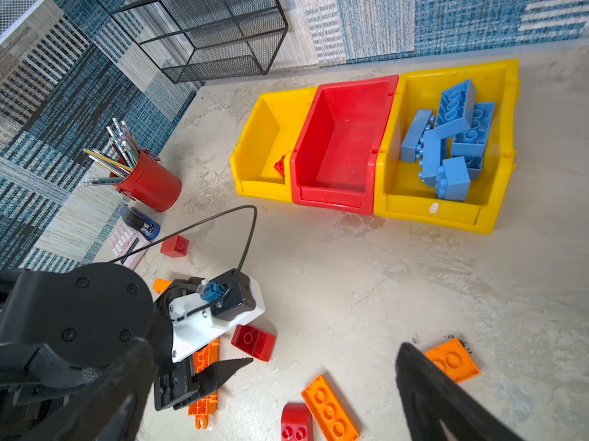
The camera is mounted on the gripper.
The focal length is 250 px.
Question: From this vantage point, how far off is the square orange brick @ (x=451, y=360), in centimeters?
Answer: 26.6 centimeters

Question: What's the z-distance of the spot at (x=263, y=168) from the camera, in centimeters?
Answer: 49.5 centimeters

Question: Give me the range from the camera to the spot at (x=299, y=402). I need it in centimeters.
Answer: 30.7 centimeters

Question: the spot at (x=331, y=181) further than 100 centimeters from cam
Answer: Nope

